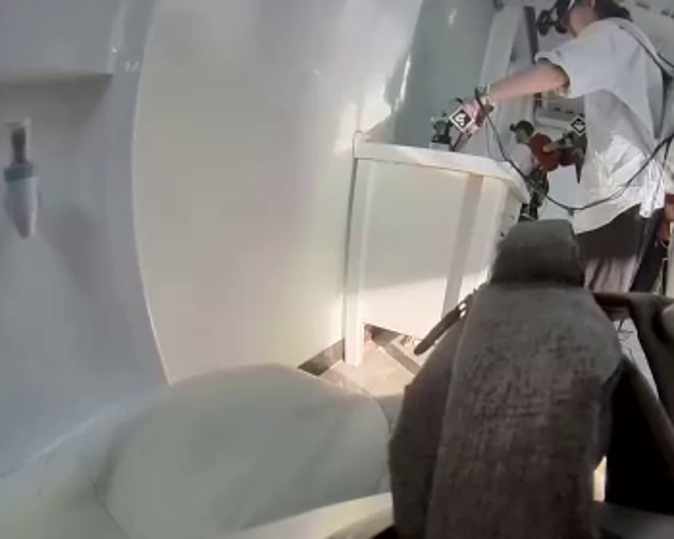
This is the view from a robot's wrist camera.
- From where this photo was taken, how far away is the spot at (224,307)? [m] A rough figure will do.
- The spot at (224,307) appears at a camera distance of 0.70 metres.
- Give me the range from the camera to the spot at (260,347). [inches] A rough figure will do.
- Seen from the camera, the spot at (260,347) lies at a depth of 32 inches.
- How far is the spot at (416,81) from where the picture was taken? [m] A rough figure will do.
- The distance between the lens and the spot at (416,81) is 1.42 metres.
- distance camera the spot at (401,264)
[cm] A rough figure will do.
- In this image, the depth of the spot at (401,264) is roughly 95 centimetres.
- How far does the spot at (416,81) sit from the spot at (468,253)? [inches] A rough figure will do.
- distance from the spot at (468,253) to the spot at (416,81) is roughly 43 inches
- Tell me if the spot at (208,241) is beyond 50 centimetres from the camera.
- yes
